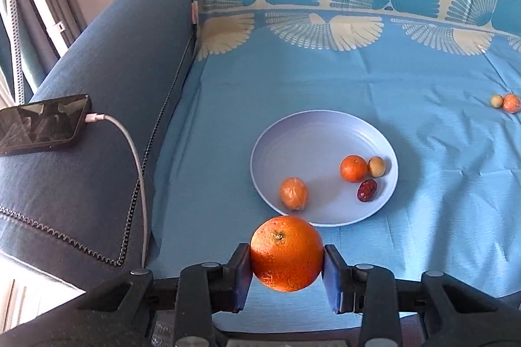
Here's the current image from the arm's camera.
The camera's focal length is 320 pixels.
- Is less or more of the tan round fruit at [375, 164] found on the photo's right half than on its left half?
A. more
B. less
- A.
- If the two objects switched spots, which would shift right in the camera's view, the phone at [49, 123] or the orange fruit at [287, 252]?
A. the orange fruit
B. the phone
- B.
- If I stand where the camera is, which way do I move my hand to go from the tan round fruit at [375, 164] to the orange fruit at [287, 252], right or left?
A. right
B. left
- B.
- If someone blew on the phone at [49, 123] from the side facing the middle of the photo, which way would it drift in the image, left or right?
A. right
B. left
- B.
